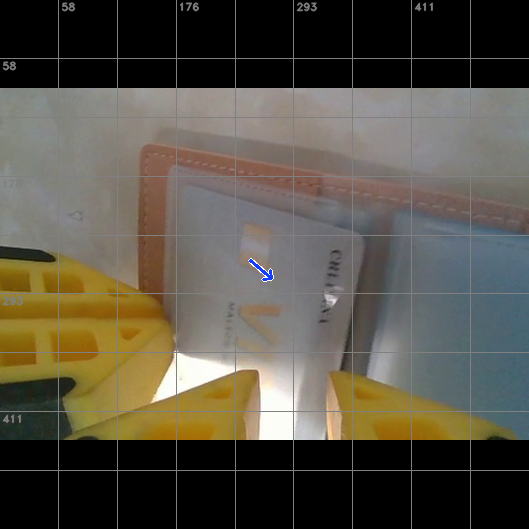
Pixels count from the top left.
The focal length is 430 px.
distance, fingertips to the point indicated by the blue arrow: 2.7 centimetres
